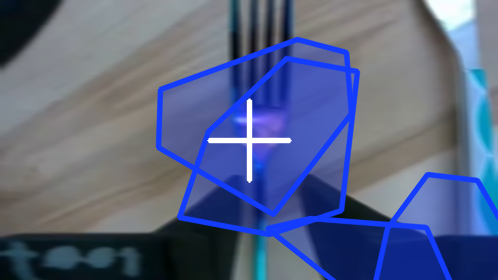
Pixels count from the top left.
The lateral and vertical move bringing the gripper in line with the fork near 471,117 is 7.6 centimeters right and 3.1 centimeters up.
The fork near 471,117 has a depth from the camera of 9.7 centimeters.
